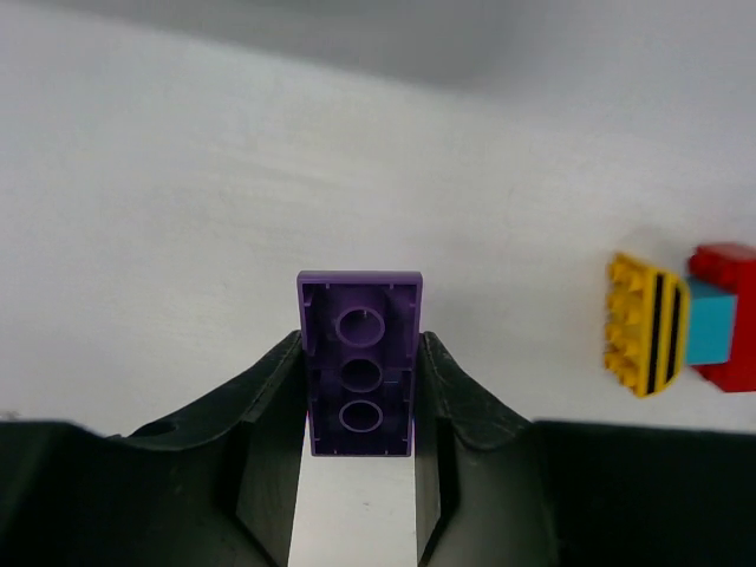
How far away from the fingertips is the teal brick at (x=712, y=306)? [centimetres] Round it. The teal brick at (x=712, y=306) is 16 cm away.
